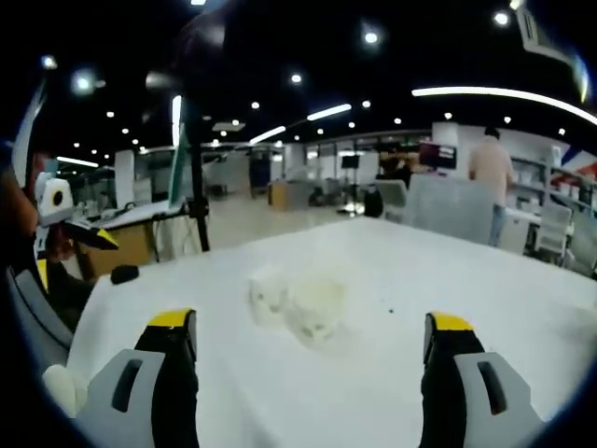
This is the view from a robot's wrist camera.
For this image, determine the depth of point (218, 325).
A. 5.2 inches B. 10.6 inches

B. 10.6 inches

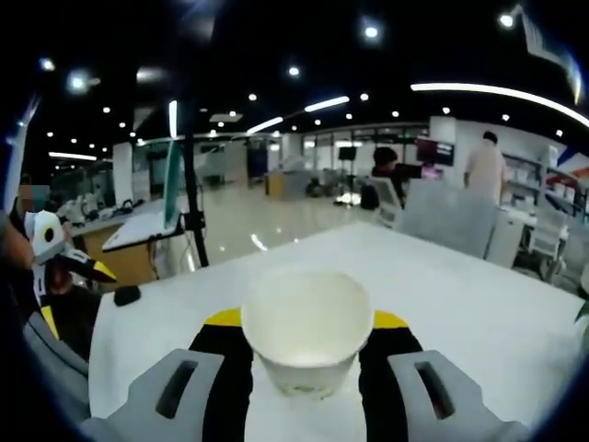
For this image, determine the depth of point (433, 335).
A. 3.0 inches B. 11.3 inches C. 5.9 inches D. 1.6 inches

B. 11.3 inches

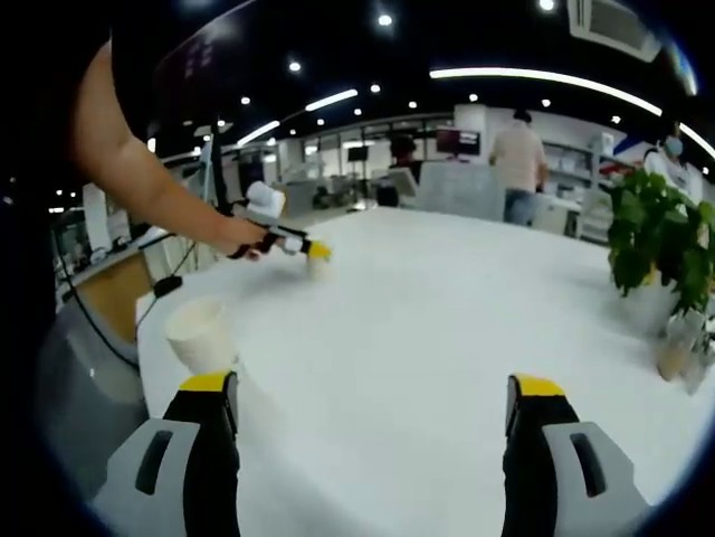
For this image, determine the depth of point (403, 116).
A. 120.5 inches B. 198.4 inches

B. 198.4 inches

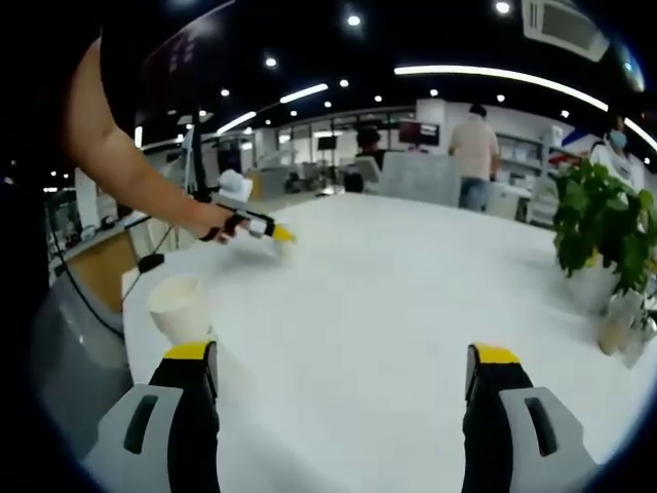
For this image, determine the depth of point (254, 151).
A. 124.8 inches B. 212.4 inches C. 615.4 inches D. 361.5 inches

B. 212.4 inches

